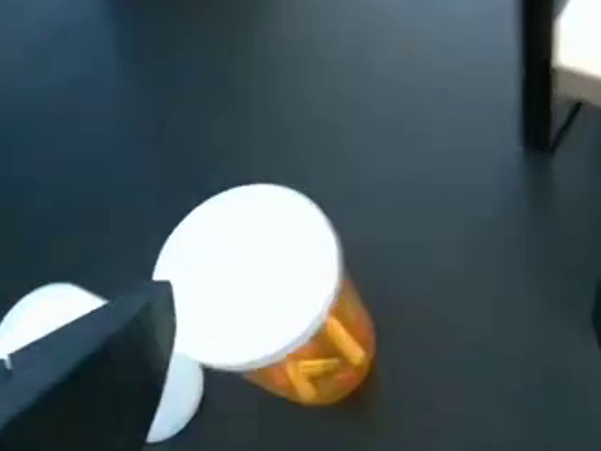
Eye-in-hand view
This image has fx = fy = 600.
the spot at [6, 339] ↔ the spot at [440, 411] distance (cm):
13.1
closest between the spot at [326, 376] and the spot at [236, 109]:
spot at [326, 376]
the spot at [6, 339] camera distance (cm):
18.5
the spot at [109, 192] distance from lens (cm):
25.5
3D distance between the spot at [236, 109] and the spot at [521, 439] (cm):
16.7
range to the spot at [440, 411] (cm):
17.5
